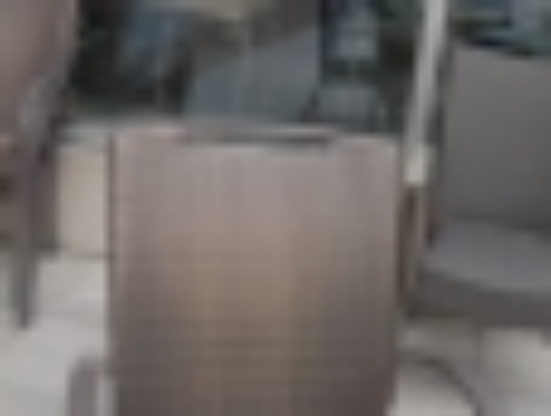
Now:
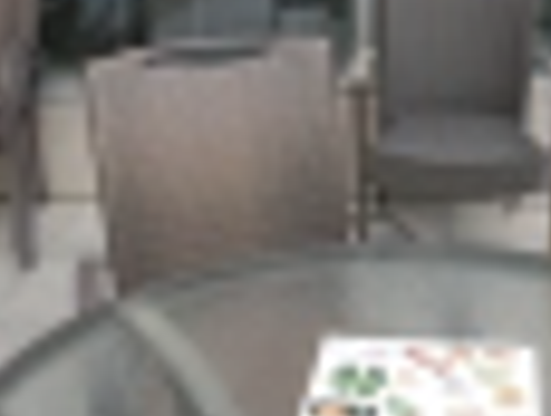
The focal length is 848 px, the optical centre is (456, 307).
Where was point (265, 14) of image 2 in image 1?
[310, 86]
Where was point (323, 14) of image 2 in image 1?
[371, 96]
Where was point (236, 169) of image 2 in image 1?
[272, 280]
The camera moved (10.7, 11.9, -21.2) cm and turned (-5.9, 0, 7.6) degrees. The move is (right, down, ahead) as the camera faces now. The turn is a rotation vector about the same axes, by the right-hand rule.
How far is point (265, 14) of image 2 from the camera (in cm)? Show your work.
In image 1: (310, 86)
Lens distortion: too large to triangulate
Depth: about 298.4 cm
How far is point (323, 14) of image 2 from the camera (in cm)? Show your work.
In image 1: (371, 96)
Lens distortion: too large to triangulate
Depth: about 298.2 cm
